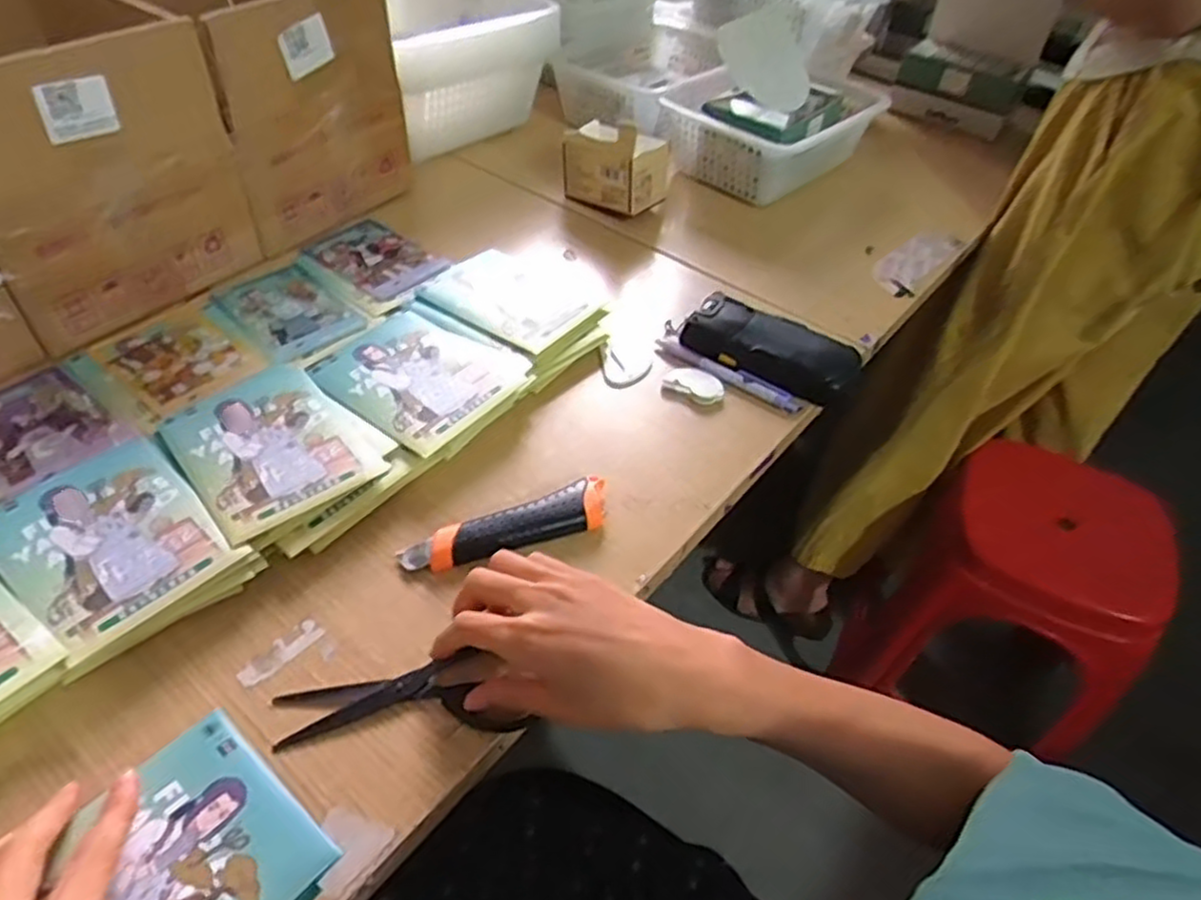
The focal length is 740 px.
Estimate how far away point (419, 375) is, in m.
0.579
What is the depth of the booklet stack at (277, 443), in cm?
53.3
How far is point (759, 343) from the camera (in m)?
0.643
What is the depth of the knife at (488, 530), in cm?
51.6
